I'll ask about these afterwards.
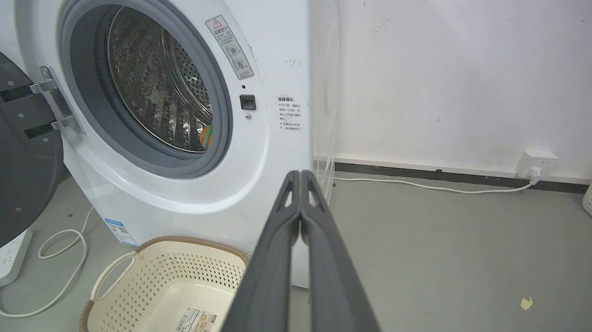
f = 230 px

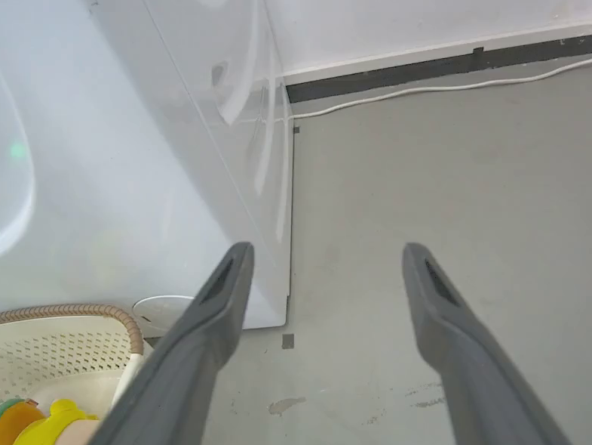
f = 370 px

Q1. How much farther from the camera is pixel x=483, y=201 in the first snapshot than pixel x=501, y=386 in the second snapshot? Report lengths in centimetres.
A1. 70.7 cm.

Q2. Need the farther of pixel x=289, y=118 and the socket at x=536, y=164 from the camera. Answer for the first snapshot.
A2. The socket at x=536, y=164.

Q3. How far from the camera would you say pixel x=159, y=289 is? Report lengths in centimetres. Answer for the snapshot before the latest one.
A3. 57.0 cm.

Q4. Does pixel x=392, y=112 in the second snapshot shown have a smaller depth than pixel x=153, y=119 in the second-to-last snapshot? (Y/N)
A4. N.

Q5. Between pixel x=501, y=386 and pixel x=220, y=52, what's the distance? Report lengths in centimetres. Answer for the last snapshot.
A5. 38.0 cm.

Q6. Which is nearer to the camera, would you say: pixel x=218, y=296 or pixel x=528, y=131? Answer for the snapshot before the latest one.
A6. Pixel x=218, y=296.

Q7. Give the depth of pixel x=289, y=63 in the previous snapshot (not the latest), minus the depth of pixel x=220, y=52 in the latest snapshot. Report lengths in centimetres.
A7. -10.0 cm.

